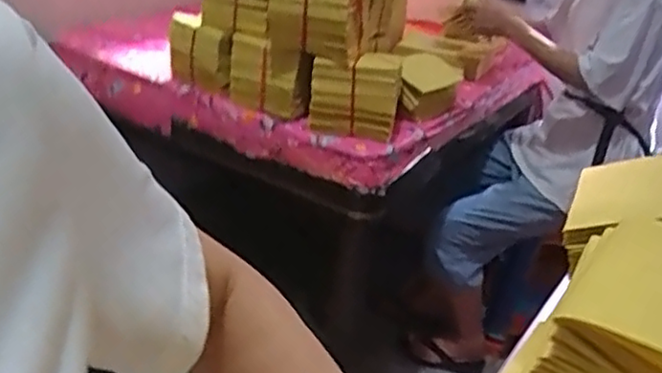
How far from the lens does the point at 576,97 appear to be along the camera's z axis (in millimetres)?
1761

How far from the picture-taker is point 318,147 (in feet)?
4.402

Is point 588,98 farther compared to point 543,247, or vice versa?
point 543,247

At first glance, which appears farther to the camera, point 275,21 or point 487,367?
point 487,367

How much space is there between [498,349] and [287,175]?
973 millimetres

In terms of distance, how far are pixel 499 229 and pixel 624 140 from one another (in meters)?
0.364

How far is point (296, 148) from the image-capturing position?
1.366 meters

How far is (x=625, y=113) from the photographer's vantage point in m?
1.572

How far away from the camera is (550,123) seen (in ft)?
6.421

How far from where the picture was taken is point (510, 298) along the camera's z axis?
1961 millimetres

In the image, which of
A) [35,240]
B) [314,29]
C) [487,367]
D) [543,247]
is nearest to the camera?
[35,240]

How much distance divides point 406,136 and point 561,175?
478 mm

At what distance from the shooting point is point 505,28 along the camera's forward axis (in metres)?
1.626

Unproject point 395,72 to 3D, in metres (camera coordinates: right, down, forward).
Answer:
(0.129, -0.229, 1.361)

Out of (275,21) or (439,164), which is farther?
(439,164)

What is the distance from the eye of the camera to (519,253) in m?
1.910

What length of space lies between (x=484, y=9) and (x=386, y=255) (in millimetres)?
704

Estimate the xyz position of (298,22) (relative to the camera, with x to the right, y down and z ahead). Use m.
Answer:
(-0.062, -0.317, 1.314)

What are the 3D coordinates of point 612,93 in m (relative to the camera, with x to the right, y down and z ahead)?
(0.638, -0.211, 1.539)

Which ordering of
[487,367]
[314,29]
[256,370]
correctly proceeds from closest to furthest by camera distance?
1. [256,370]
2. [314,29]
3. [487,367]

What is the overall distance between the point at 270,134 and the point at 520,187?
0.726 m

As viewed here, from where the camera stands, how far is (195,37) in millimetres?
1490

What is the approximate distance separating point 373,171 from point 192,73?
0.488m
